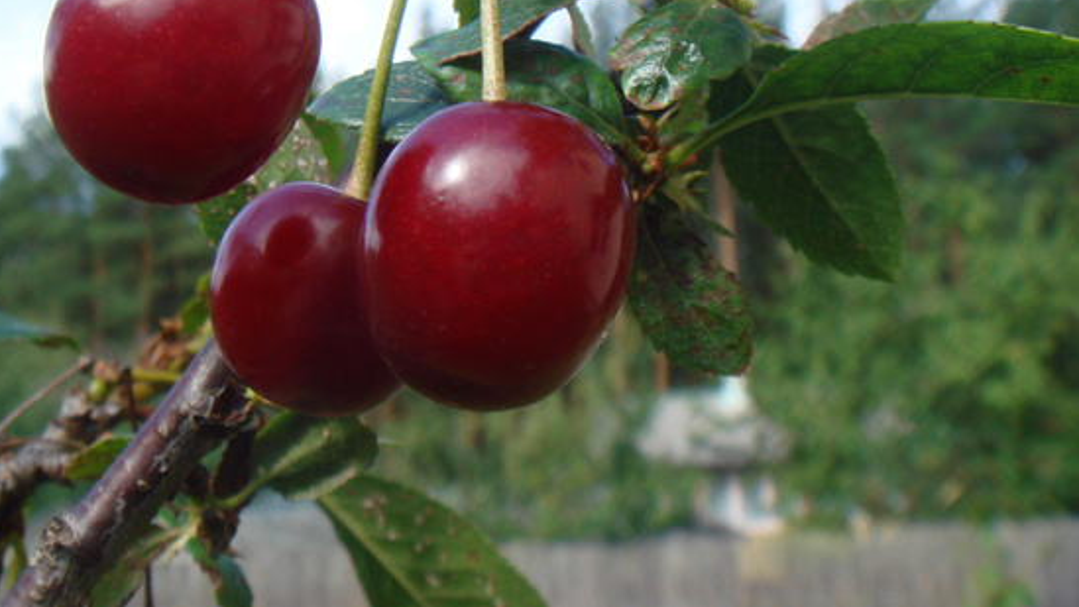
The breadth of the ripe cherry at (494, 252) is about 2.0 centimetres.
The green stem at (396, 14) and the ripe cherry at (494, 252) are 2.7 centimetres apart.
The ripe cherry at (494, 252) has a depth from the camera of 10.5 centimetres.
